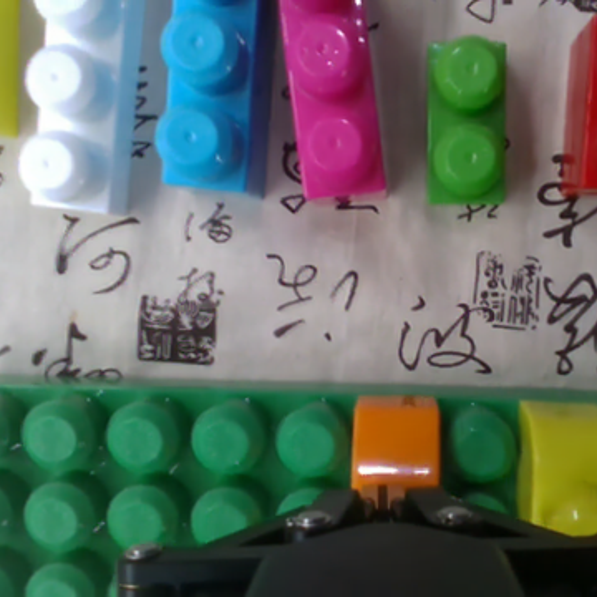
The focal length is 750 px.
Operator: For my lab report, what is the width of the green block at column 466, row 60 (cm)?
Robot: 3 cm
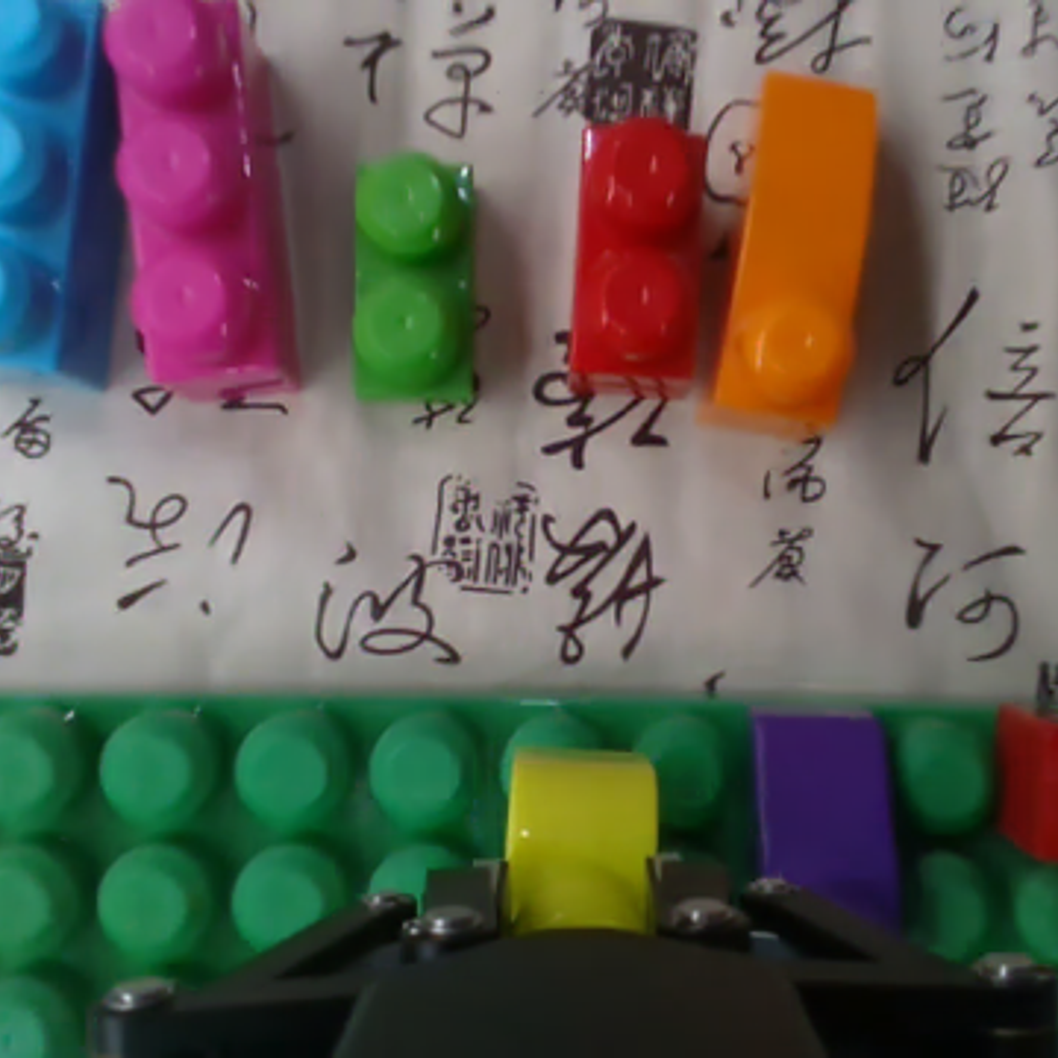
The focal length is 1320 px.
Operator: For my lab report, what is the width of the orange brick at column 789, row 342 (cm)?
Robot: 3 cm
